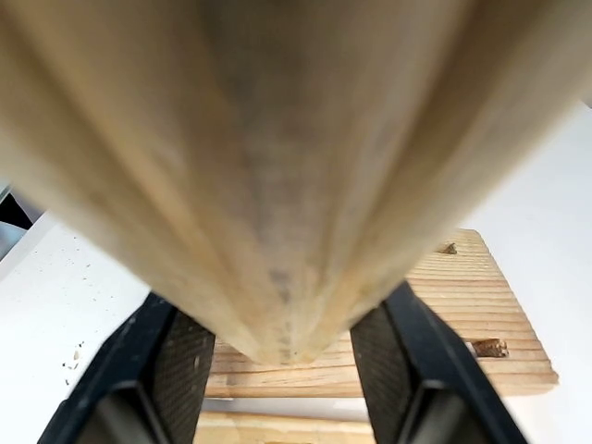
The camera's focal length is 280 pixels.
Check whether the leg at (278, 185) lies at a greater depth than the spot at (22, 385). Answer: no
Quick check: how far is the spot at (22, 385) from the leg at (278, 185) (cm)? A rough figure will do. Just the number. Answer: 21
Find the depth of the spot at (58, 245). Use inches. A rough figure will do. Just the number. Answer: 9
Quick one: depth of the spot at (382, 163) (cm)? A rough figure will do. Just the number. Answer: 5
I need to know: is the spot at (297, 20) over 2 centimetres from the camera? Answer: yes
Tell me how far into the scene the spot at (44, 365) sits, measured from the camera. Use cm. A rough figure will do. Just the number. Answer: 17
